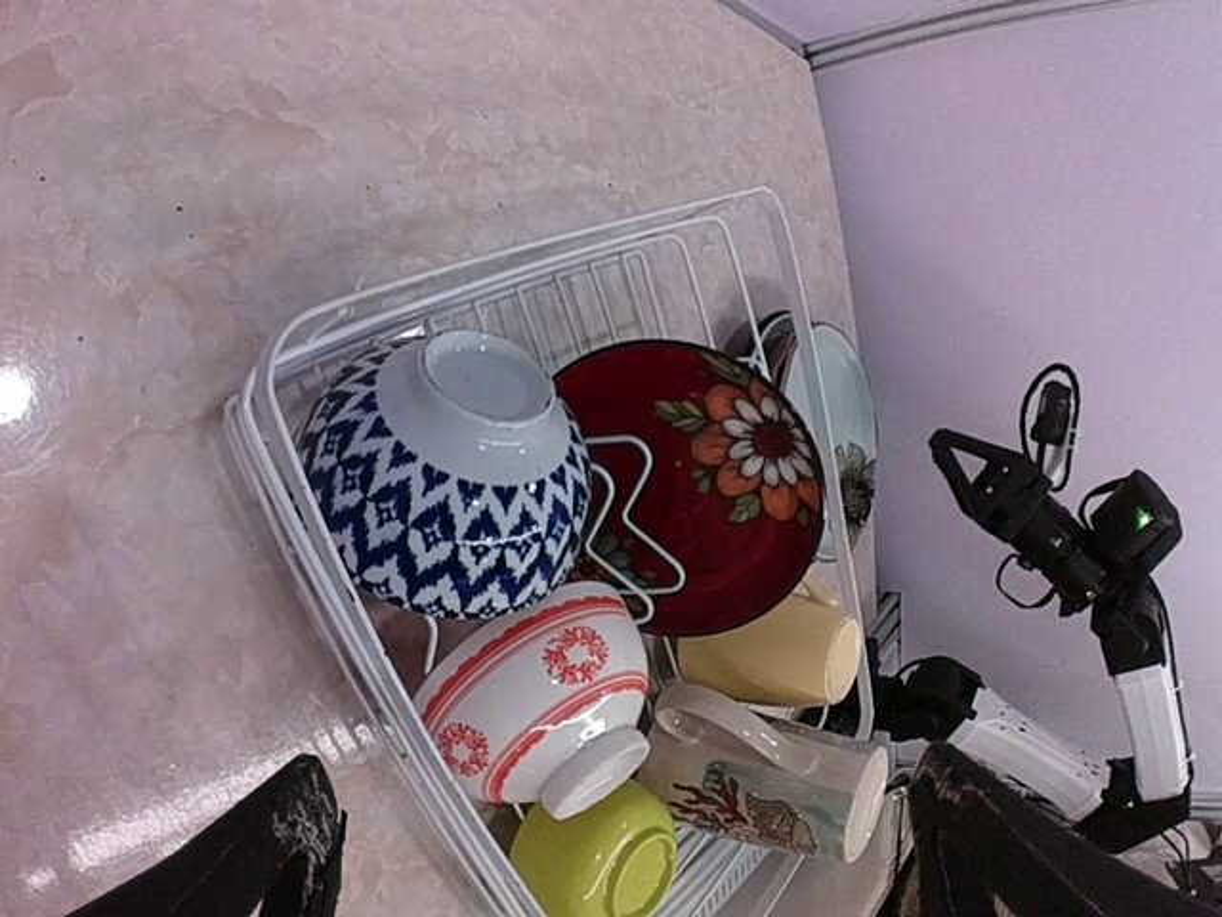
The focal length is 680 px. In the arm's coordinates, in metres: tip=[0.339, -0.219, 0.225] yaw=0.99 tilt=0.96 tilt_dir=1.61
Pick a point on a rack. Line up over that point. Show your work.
Rack: at (659, 276)
Going straight down, the gripper lands at: (214, 611)
Offset right in the image ≈ 0.293 m
Offset up in the image ≈ 0.195 m
Image right, in the arm's axes = (cos(yaw), sin(yaw)) = (cos(0.99), sin(0.99)) = (0.549, 0.836)
Image up, in the arm's axes = (-sin(yaw), cos(yaw)) = (-0.836, 0.549)
Move = offset right × image right + offset up × image up = 0.293 × (0.549, 0.836) + 0.195 × (-0.836, 0.549) = (-0.002, 0.352) m
Goal = tip + move = (0.339, -0.219) + (-0.002, 0.352) = (0.337, 0.133) m
Distance to move = √((-0.002)² + 0.352²) = 0.352 m
Lined up already (within 0.02 m)? 0.352 ≥ 0.02, so no
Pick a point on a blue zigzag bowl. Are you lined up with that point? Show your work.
Blue zigzag bowl: at (443, 453)
Going straight down, the gripper lands at: (214, 611)
Offset right in the image ≈ 0.042 m
Offset up in the image ≈ 0.058 m
Image right, in the arm's axes = (cos(yaw), sin(yaw)) = (cos(0.99), sin(0.99)) = (0.549, 0.836)
Image up, in the arm's axes = (-sin(yaw), cos(yaw)) = (-0.836, 0.549)
Move = offset right × image right + offset up × image up = 0.042 × (0.549, 0.836) + 0.058 × (-0.836, 0.549) = (-0.025, 0.067) m
Goal = tip + move = (0.339, -0.219) + (-0.025, 0.067) = (0.314, -0.152) m
Distance to move = √((-0.025)² + 0.067²) = 0.072 m
Lined up (within 0.02 m)? 0.072 ≥ 0.02, so no
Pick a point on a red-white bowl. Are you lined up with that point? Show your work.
Red-white bowl: at (531, 707)
Going straight down, the gripper lands at: (214, 611)
Offset right in the image ≈ 0.080 m
Offset up in the image ≈ -0.030 m
Image right, in the arm's axes = (cos(yaw), sin(yaw)) = (cos(0.99), sin(0.99)) = (0.549, 0.836)
Image up, in the arm's axes = (-sin(yaw), cos(yaw)) = (-0.836, 0.549)
Move = offset right × image right + offset up × image up = 0.080 × (0.549, 0.836) + (-0.030) × (-0.836, 0.549) = (0.069, 0.050) m
Goal = tip + move = (0.339, -0.219) + (0.069, 0.050) = (0.408, -0.169) m
Distance to move = √(0.069² + 0.050²) = 0.085 m
Lined up (within 0.02 m)? 0.085 ≥ 0.02, so no
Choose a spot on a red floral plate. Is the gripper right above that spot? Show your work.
Red floral plate: at (732, 501)
Going straight down, the gripper lands at: (214, 611)
Offset right in the image ≈ 0.200 m
Offset up in the image ≈ 0.039 m
Image right, in the arm's axes = (cos(yaw), sin(yaw)) = (cos(0.99), sin(0.99)) = (0.549, 0.836)
Image up, in the arm's axes = (-sin(yaw), cos(yaw)) = (-0.836, 0.549)
Move = offset right × image right + offset up × image up = 0.200 × (0.549, 0.836) + 0.039 × (-0.836, 0.549) = (0.077, 0.189) m
Goal = tip + move = (0.339, -0.219) + (0.077, 0.189) = (0.416, -0.030) m
Distance to move = √(0.077² + 0.189²) = 0.204 m
Lined up (within 0.02 m)? 0.204 ≥ 0.02, so no
